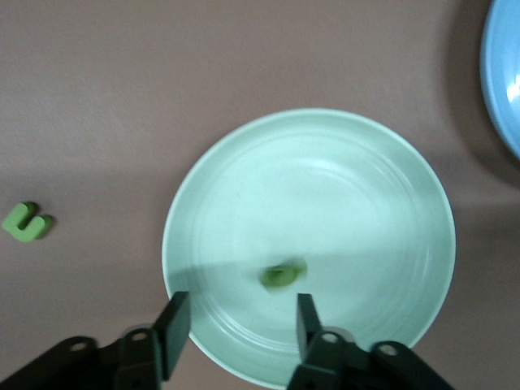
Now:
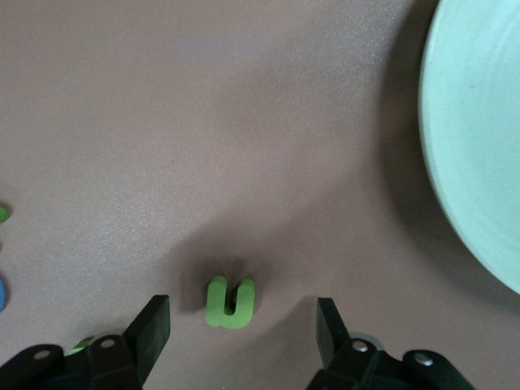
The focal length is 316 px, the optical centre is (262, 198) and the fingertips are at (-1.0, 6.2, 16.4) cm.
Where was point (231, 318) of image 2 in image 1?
[19, 232]
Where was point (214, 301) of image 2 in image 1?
[13, 215]
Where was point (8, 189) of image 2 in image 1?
out of view
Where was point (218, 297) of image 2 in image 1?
[16, 213]
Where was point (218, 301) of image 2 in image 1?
[17, 217]
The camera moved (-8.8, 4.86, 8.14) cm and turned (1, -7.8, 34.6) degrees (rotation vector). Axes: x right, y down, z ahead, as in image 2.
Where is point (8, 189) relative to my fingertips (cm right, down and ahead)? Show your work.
Same point in image 1: out of view, so can't triangulate
Estimated depth ≈ 15.7 cm
Right of the camera ≈ -12.8 cm
Down from the camera ≈ -0.4 cm
From the fingertips = (right, down, depth) − fingertips = (-12.8, -0.4, 15.7) − (-1.0, 6.2, 16.4) = (-11.8, -6.6, -0.7) cm
Would closing now pinch that exact spot? no
